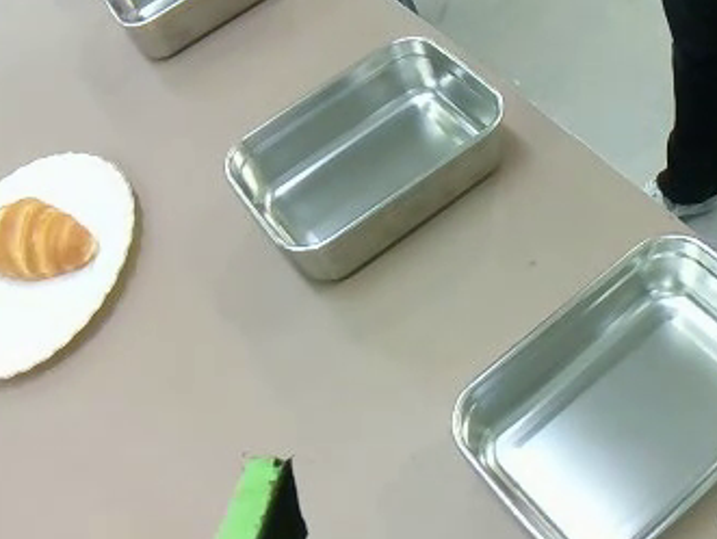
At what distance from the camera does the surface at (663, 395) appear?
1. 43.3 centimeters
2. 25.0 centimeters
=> 1. 43.3 centimeters
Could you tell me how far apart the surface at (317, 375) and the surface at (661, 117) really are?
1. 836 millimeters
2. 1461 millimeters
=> 2. 1461 millimeters
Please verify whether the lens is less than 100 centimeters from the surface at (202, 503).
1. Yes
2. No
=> 1. Yes
